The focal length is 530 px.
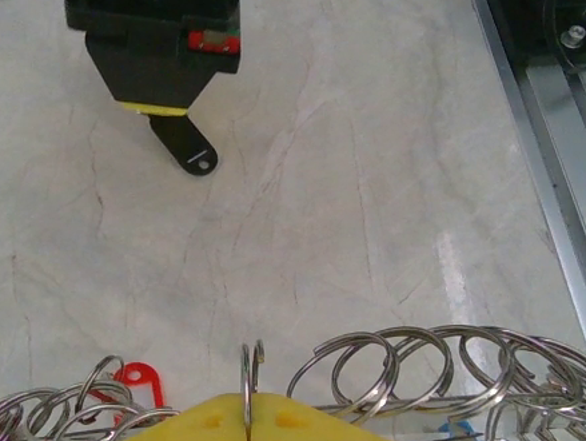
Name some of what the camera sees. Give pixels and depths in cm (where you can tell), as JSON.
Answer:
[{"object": "keyring", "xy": [248, 370]}, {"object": "black-headed key", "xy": [186, 147], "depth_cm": 28.6}, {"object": "red-headed key", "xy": [136, 376], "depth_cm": 23.8}]

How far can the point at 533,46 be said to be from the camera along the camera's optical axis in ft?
1.087

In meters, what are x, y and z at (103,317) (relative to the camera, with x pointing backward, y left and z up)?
(-0.251, 0.094, -0.048)

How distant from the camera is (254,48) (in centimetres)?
33.3

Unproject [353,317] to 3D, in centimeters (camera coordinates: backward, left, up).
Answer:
(-25.6, -2.8, -4.7)

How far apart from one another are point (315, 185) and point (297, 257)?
4.4 cm

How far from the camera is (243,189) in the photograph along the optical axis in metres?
0.286

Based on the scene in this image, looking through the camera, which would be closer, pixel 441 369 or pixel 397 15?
pixel 441 369

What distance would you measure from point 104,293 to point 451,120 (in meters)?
0.215

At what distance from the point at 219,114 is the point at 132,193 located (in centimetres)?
7.0

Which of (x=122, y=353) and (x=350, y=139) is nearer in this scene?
(x=122, y=353)

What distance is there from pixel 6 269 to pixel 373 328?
18.9 centimetres

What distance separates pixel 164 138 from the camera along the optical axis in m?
0.288

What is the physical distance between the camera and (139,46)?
20.3 centimetres

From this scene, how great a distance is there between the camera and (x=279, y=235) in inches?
10.80

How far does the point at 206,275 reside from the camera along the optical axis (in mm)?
263

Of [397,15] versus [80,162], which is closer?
[80,162]

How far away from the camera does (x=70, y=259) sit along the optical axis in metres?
0.264
